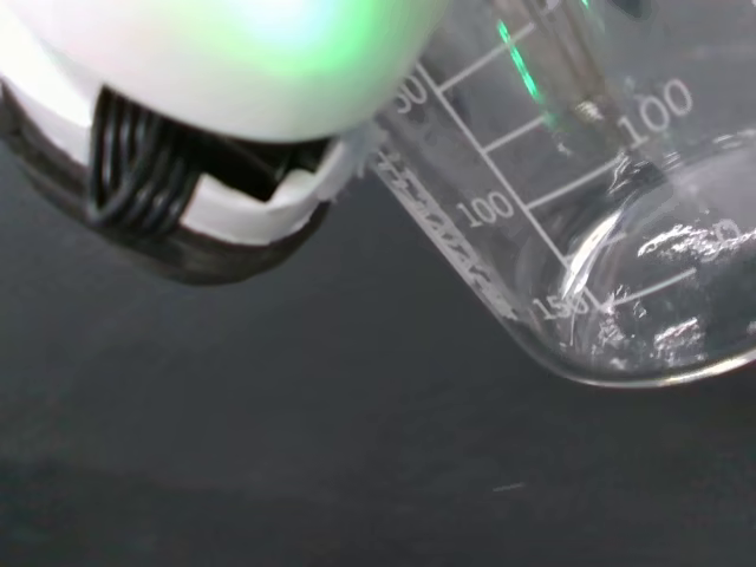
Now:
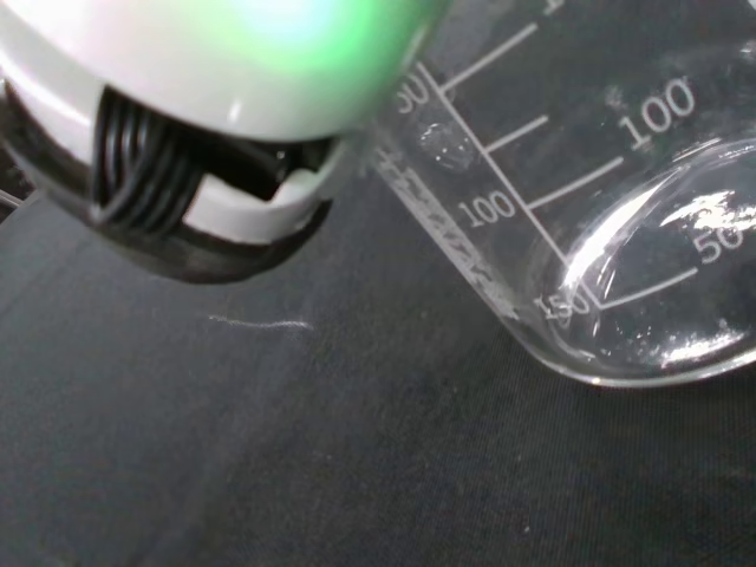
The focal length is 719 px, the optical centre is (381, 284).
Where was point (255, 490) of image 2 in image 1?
[125, 370]
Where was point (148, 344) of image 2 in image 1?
[16, 240]
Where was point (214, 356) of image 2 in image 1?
[84, 265]
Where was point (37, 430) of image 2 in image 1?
out of view
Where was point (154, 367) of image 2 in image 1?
[25, 263]
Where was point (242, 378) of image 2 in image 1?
[111, 289]
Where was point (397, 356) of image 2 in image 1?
[233, 298]
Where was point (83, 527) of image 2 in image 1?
out of view
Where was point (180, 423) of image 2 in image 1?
[57, 313]
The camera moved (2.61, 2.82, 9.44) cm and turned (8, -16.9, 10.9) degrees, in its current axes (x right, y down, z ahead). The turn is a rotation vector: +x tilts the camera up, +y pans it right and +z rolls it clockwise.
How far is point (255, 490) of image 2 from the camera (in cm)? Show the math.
In image 1: (125, 370)
Lens distortion: small
Corrected for the turn = (125, 370) rotated by (-8, 16.9, -10.9) degrees = (372, 493)
Parallax in x = 372 − 255 = 117 px
Pixels from centre = 372 − 381 = -9 px
Depth = (focal length × move right − pixels from centre × move ahead) ÷ parallax = (719 × 2.61 − (-9) × 9.44) ÷ 117 = (1876.59 − (-84.96)) ÷ 117 = 1961.55 ÷ 117 = 16.8 cm
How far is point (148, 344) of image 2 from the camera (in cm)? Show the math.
In image 1: (16, 240)
Lens distortion: small
Corrected for the turn = (16, 240) rotated by (-8, 16.9, -10.9) degrees = (259, 385)
Parallax in x = 259 − 148 = 111 px
Pixels from centre = 259 − 381 = -122 px
Depth = (focal length × move right − pixels from centre × move ahead) ÷ parallax = (719 × 2.61 − (-122) × 9.44) ÷ 111 = (1876.59 − (-1151.68)) ÷ 111 = 3028.27 ÷ 111 = 27.3 cm
